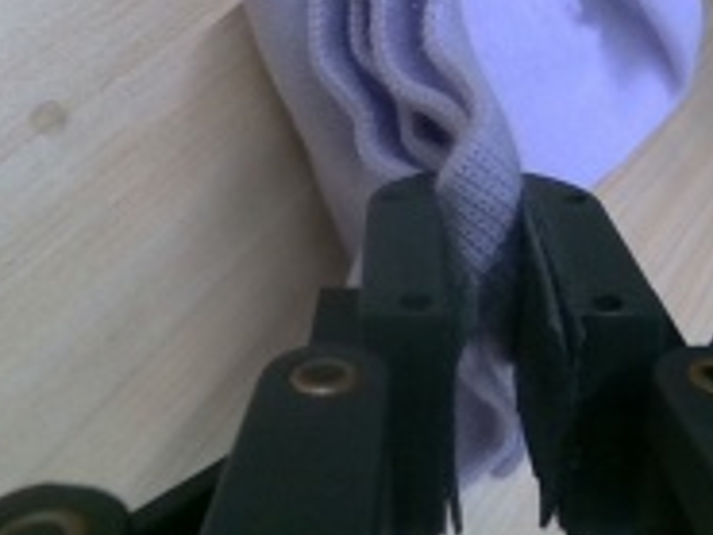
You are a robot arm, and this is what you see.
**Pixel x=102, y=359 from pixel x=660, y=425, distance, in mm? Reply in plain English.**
Best guess: 106 mm.

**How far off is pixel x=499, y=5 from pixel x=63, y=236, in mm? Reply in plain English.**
Best guess: 97 mm.

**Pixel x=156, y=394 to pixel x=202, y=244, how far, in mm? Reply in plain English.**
About 29 mm, straight-line.

